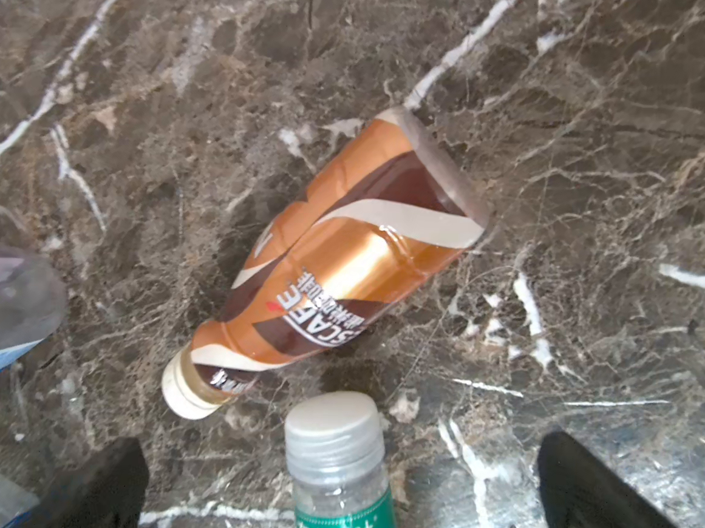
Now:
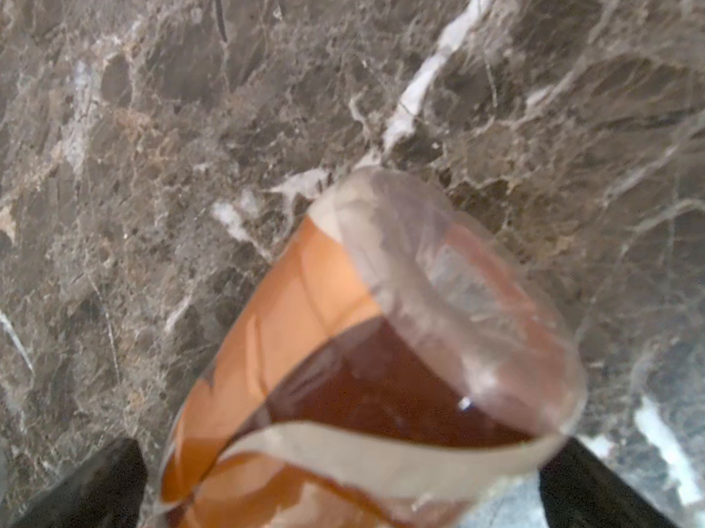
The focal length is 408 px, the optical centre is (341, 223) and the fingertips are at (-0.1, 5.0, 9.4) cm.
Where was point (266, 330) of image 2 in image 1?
[348, 162]
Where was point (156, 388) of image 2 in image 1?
[210, 251]
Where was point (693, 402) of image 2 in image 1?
[544, 277]
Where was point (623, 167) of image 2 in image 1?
[527, 146]
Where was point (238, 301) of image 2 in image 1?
[286, 196]
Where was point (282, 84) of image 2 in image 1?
[343, 63]
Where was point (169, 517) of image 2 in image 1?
[250, 283]
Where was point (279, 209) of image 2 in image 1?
[326, 139]
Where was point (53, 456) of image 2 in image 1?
[107, 298]
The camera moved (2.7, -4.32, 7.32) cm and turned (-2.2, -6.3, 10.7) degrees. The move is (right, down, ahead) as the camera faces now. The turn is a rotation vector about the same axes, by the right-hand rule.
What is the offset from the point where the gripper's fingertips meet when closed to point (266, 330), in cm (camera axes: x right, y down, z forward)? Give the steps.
Match in image 1: (348, 162)
Lens distortion: small
With the camera's turn undone = (348, 162) rotated by (2.2, 6.3, -10.7) degrees = (380, 141)
Disparity in y = 141 - 330 = -189 px
Pixels from centre = 141 - 223 = -82 px
Depth = (focal length · move down - pixels from centre · move ahead) / disparity = (408 · (-4.32) - (-82) · 7.32) / (-189) = (-1762.56 - (-600.24)) / (-189) = -1162.32 / (-189) = 6.1 cm
Right of the camera = (x - centre x) · depth / focal length = (266 - 341) · 6.1 / 408 = -1.1 cm
Down from the camera = (y - centre y) · depth / focal length = (330 - 223) · 6.1 / 408 = 1.6 cm
Offset = (right, down, depth) - fingertips = (-1.1, 1.6, 6.1) - (-0.1, 5.0, 9.4) = (-1.0, -3.4, -3.3) cm
Would the fingertips close on that exact spot? no
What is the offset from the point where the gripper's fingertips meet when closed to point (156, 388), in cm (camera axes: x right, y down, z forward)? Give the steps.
Match in image 1: (210, 251)
Lens distortion: small
With the camera's turn undone = (210, 251) rotated by (2.2, 6.3, -10.7) degrees = (264, 254)
Disparity in y = 254 - 388 = -134 px
Pixels from centre = 254 - 223 = 31 px
Depth = (focal length · move down - pixels from centre · move ahead) / disparity = (408 · (-4.32) - 31 · 7.32) / (-134) = (-1762.56 - 226.92) / (-134) = -1989.48 / (-134) = 14.8 cm
Right of the camera ≈ -6.8 cm
Down from the camera ≈ 5.7 cm
Offset = (right, down, depth) - fingertips = (-6.8, 5.7, 14.8) - (-0.1, 5.0, 9.4) = (-6.7, 0.7, 5.4) cm
Would the fingertips close on that exact spot? no
